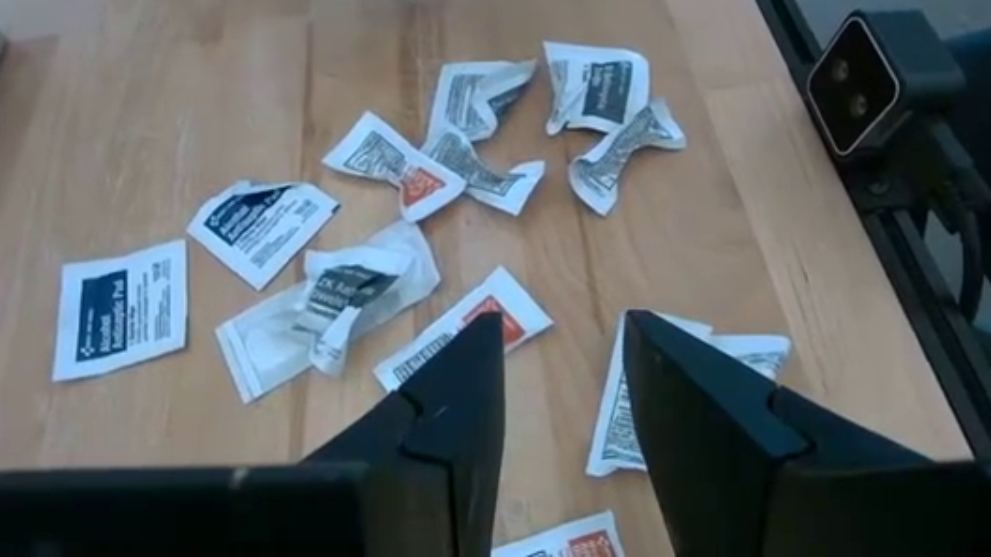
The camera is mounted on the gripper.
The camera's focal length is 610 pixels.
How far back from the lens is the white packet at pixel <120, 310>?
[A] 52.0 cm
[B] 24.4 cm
B

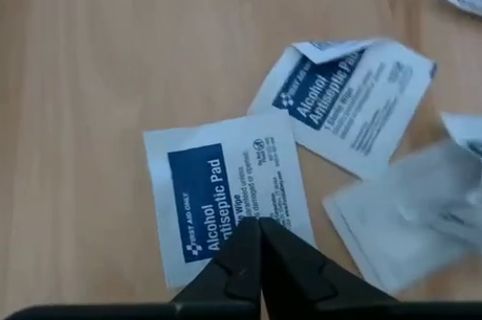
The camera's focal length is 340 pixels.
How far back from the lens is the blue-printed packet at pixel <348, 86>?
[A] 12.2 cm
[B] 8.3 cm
A

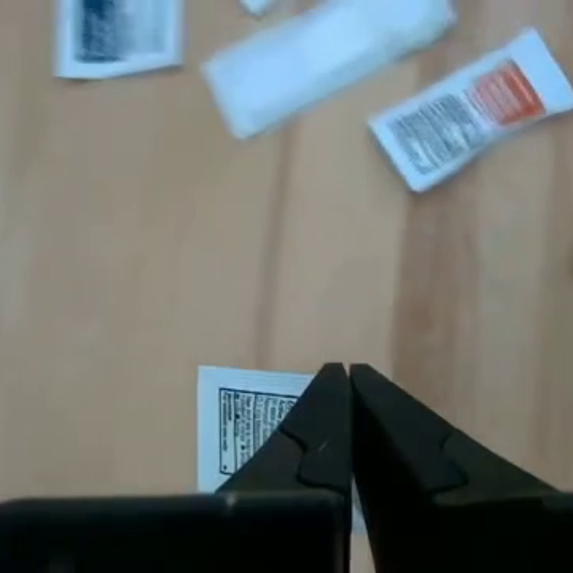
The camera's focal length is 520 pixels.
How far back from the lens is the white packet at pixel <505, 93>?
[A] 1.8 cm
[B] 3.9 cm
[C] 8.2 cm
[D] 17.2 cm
D

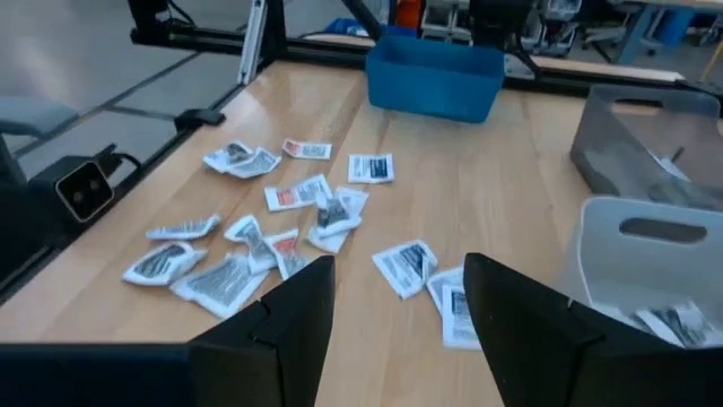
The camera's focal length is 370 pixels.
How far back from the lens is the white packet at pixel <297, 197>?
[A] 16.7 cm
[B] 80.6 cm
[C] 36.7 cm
C

